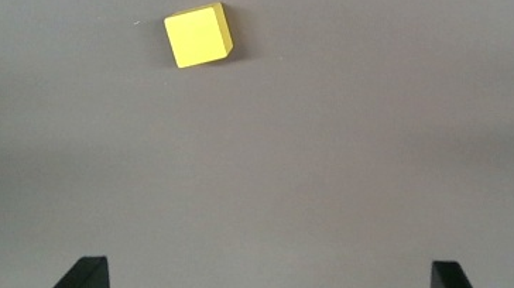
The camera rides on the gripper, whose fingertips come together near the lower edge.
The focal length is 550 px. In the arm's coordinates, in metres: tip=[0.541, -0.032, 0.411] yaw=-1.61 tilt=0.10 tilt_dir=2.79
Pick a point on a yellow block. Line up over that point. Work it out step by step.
Yellow block: at (199, 36)
Where the gripper would land: (309, 49)
Offset right in the image ≈ -0.102 m
Offset up in the image ≈ 0.022 m
Image right, in the arm's axes = (cos(yaw), sin(yaw)) = (cos(-1.61), sin(-1.61)) = (-0.039, -0.999)
Image up, in the arm's axes = (-sin(yaw), cos(yaw)) = (0.999, -0.039)
Move = offset right × image right + offset up × image up = -0.102 × (-0.039, -0.999) + 0.022 × (0.999, -0.039) = (0.026, 0.101) m
Goal = tip + move = (0.541, -0.032) + (0.026, 0.101) = (0.567, 0.069) m
Distance to move = √(0.026² + 0.101²) = 0.104 m
Lined up to begin with (within 0.02 m)? 0.104 ≥ 0.02, so no
